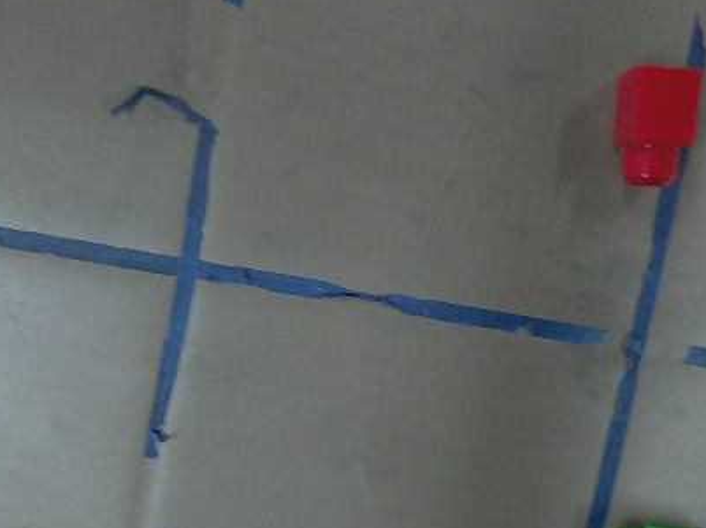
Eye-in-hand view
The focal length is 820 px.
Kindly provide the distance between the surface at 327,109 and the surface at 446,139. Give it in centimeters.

6.3 centimeters.

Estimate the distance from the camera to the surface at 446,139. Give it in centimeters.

41.8 centimeters.

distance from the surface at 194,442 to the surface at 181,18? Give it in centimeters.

21.8 centimeters.

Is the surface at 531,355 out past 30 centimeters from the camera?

Yes.

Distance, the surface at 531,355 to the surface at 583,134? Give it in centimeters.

11.9 centimeters.

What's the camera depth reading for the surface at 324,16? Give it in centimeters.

41.1 centimeters.

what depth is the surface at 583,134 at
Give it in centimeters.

41.8 centimeters.

